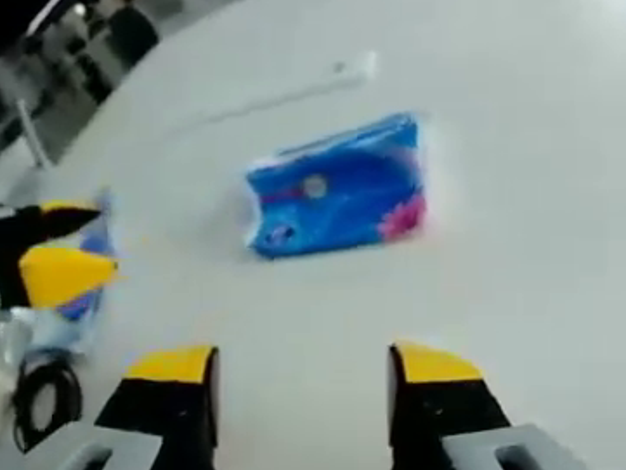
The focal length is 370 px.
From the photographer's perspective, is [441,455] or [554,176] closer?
[441,455]

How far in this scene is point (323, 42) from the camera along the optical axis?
0.433 m

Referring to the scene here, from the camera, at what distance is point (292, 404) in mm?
194

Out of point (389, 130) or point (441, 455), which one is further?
point (389, 130)

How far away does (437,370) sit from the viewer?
3.61 inches

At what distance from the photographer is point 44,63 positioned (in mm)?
3319

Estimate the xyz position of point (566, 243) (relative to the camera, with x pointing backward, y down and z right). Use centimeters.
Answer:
(-17.3, 1.0, 14.3)

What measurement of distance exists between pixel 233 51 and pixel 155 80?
0.768ft

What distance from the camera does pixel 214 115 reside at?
443 millimetres

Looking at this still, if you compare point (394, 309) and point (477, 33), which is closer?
point (394, 309)

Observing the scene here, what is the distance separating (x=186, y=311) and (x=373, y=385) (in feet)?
0.512

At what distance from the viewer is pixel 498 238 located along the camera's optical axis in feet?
0.642

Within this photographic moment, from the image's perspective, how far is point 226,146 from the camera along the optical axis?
382 mm

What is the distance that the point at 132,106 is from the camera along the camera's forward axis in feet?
2.159

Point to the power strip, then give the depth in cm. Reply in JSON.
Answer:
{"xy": [283, 94], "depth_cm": 39.3}

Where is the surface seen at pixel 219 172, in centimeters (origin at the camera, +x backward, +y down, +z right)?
(-35.7, -6.2, -9.4)

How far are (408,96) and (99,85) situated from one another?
14.485 feet

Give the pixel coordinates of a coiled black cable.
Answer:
[45,398]

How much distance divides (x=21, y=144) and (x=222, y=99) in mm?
1914
